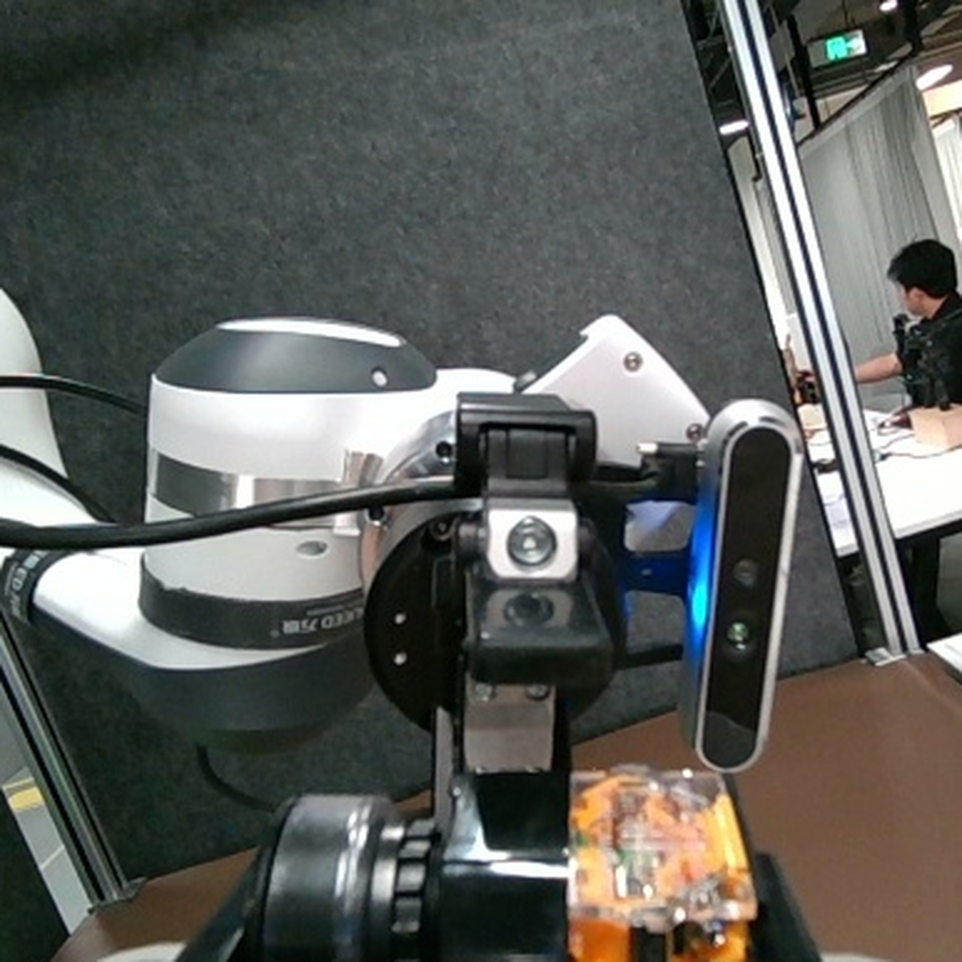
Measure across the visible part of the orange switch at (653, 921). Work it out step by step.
Physical size ≈ 2.5 cm
Opposite edges: (568, 891), (749, 955)
Size in the image = √((749 − 568)² + (955 − 891)²) = 192 px
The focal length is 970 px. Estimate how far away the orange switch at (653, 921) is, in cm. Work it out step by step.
Distance from the camera = focal length × physical size ÷ size in the image = 970 × 2.5 ÷ 192 = 12.6 cm
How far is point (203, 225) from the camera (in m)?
1.241
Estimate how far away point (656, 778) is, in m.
0.146
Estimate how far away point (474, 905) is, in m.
0.122
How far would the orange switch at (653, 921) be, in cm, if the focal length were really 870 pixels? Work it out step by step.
Distance from the camera = focal length × physical size ÷ size in the image = 870 × 2.5 ÷ 192 = 11.3 cm
